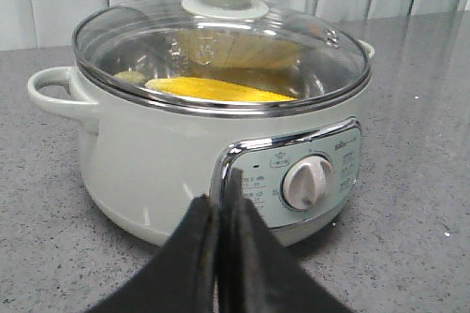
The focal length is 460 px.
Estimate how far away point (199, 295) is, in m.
0.072
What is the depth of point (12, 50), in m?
0.735
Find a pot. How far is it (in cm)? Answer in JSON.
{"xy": [221, 112], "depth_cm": 28.2}
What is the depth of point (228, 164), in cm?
29.1
